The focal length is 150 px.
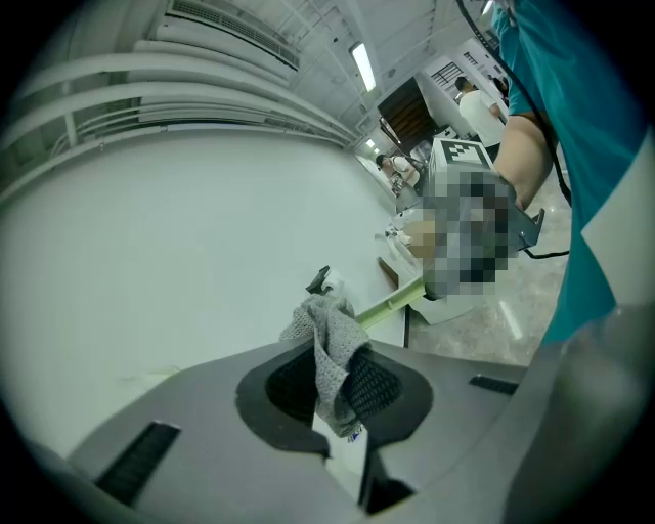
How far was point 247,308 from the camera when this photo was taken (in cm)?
57.2

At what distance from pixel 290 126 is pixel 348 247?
1735 mm

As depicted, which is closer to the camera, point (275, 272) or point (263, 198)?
point (275, 272)

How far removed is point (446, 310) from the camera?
106.1cm

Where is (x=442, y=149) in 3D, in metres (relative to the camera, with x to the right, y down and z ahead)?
(0.133, -0.128, 0.129)

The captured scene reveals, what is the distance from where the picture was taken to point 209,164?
2.406ft

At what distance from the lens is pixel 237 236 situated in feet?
2.265

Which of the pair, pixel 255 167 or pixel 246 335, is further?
pixel 255 167

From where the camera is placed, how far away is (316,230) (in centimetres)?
112.6

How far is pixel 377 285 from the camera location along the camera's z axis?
4.334ft

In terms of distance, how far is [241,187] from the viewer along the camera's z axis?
32.78 inches

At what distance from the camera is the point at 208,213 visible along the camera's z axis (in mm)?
626

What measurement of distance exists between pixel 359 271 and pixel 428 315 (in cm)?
73.0

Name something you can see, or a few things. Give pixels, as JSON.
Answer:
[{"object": "grey cloth", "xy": [333, 352]}]

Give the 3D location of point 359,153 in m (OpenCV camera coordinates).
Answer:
(0.965, -3.139, 3.881)

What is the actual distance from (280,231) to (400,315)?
1.234m

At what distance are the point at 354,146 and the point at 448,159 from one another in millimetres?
4595

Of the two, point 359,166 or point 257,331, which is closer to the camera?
point 257,331
